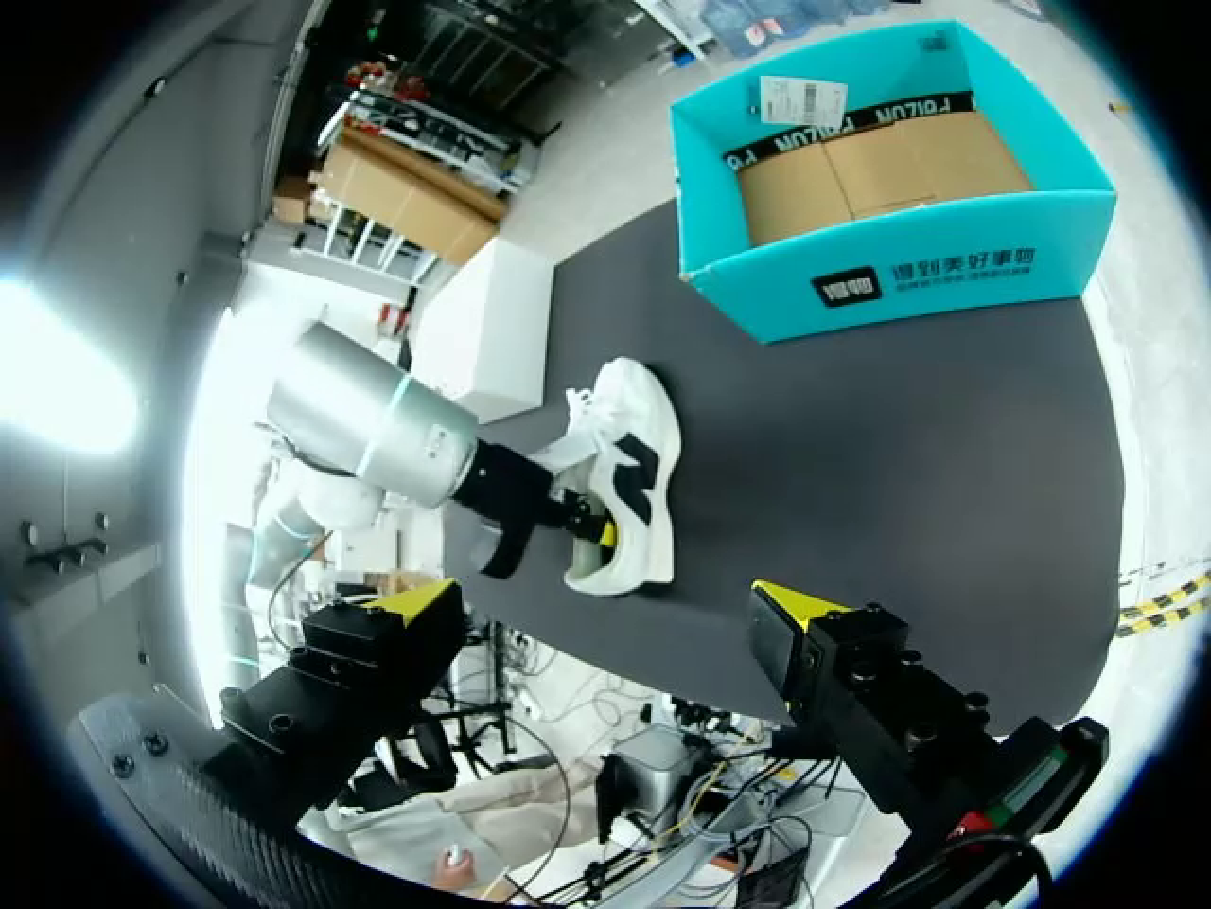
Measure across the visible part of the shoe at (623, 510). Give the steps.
Real size ~ 23.5 cm
Opposite edges: (592, 391), (643, 583)
Size in the image = sqrt((643 - 592)**2 + (583 - 391)**2) = 199 px
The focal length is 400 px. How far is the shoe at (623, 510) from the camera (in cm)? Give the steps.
Depth = focal length * real size / size in the image = 400 * 23.5 / 199 = 47.2 cm
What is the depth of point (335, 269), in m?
3.939
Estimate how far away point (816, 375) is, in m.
0.366
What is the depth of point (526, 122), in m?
3.411
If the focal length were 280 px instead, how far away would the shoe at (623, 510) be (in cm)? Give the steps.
Depth = focal length * real size / size in the image = 280 * 23.5 / 199 = 33.1 cm
